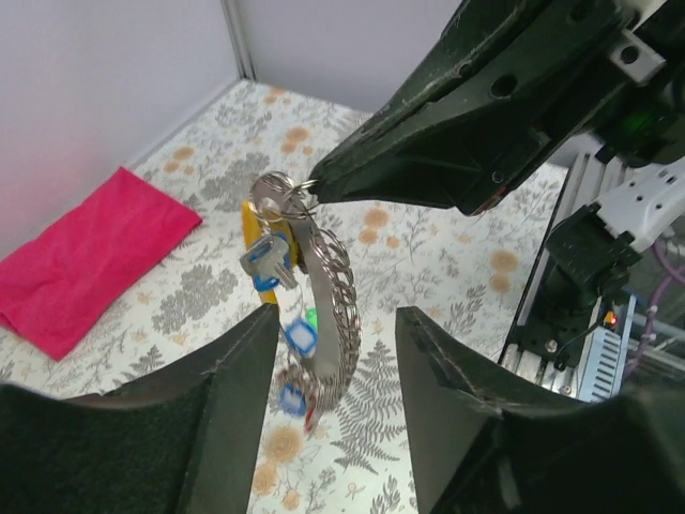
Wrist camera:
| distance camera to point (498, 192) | 20 cm |
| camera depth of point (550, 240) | 48 cm |
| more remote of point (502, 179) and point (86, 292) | Point (86, 292) |
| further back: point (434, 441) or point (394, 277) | Point (394, 277) |
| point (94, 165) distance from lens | 73 cm |
